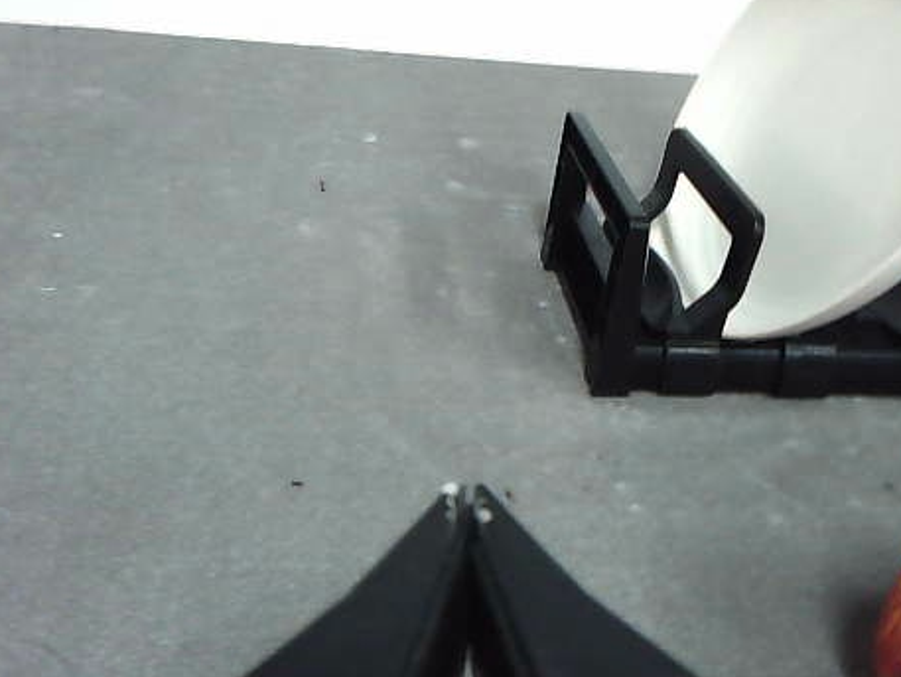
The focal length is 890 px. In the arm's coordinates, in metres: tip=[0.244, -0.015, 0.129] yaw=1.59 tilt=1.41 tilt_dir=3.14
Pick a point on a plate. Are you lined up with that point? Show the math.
Plate: at (878, 99)
Going straight down, the gripper lands: below the image
Offset right in the image ≈ 0.172 m
Offset up in the image ≈ 0.284 m
Image right, in the arm's axes = (cos(yaw), sin(yaw)) = (cos(1.59), sin(1.59)) = (-0.019, 1.000)
Image up, in the arm's axes = (-sin(yaw), cos(yaw)) = (-1.000, -0.019)
Move = offset right × image right + offset up × image up = 0.172 × (-0.019, 1.000) + 0.284 × (-1.000, -0.019) = (-0.287, 0.167) m
Target = tip + move = (0.244, -0.015) + (-0.287, 0.167) = (-0.043, 0.152) m
Distance to move = √((-0.287)² + 0.167²) = 0.332 m
Lined up (within 0.02 m)? 0.332 ≥ 0.02, so no
